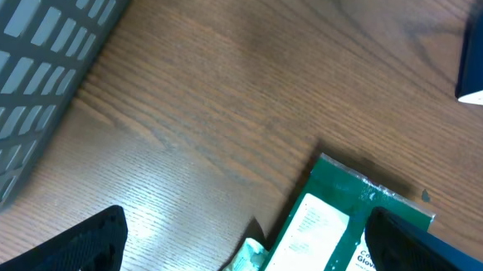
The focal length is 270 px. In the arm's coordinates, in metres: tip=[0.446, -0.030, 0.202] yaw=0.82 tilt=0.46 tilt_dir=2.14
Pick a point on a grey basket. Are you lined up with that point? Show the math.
Grey basket: pixel (47, 16)
Spot straight below the gripper: (220, 154)
Gap right in the picture ≈ -0.113 m
Gap up in the picture ≈ 0.101 m
Picture right, in the arm's axes = (cos(yaw), sin(yaw)) = (cos(0.82), sin(0.82)) = (0.682, 0.731)
Picture up, in the arm's axes = (-sin(yaw), cos(yaw)) = (-0.731, 0.682)
Move = gap right × picture right + gap up × picture up = -0.113 × (0.682, 0.731) + 0.101 × (-0.731, 0.682) = (-0.151, -0.014) m
New position = tip + move = (0.446, -0.030) + (-0.151, -0.014) = (0.295, -0.044) m
Length of the move = √((-0.151)² + (-0.014)²) = 0.152 m
Lined up (within 0.02 m)? 0.152 ≥ 0.02, so no
